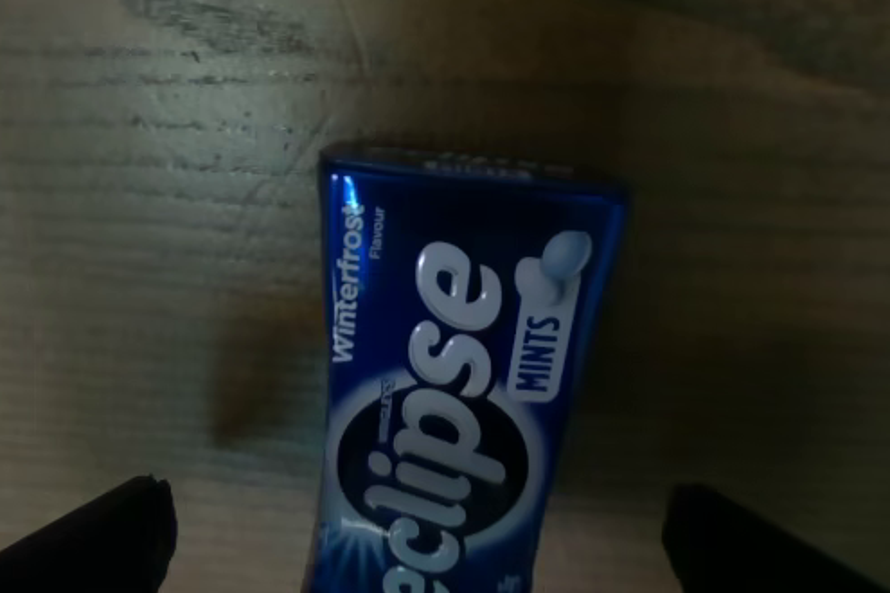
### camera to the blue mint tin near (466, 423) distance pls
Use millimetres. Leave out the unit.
77

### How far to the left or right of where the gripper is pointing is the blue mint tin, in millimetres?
5 to the right

